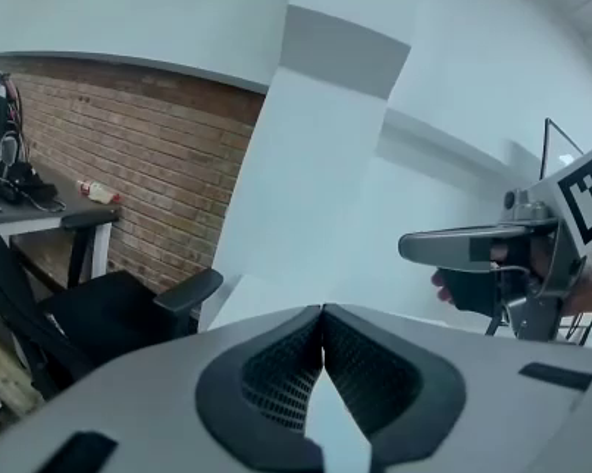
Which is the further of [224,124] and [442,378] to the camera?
[224,124]

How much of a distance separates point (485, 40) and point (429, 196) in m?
0.844

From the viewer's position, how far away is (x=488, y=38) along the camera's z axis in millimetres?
567

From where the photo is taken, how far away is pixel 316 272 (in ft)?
2.508

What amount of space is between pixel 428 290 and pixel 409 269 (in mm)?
162

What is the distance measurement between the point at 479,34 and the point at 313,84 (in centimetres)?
90.6

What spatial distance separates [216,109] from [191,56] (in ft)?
0.819

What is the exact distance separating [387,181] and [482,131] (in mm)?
473

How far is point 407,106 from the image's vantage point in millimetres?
664

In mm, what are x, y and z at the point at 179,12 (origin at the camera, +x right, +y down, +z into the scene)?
(-558, -968, 635)

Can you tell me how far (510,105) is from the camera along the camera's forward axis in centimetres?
63.4

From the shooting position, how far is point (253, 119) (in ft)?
2.813

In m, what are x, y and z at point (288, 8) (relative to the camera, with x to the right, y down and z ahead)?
(-0.039, -0.685, 0.461)

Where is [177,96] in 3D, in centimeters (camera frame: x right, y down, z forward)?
(-57.2, -62.8, 84.6)

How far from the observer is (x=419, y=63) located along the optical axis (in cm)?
62.4

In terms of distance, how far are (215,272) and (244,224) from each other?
187mm

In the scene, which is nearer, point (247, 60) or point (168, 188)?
point (247, 60)

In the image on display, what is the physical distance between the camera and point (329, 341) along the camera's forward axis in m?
0.103

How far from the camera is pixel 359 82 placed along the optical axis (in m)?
0.620

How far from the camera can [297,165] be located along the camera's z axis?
0.702 metres

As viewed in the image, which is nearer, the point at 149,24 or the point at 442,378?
the point at 442,378
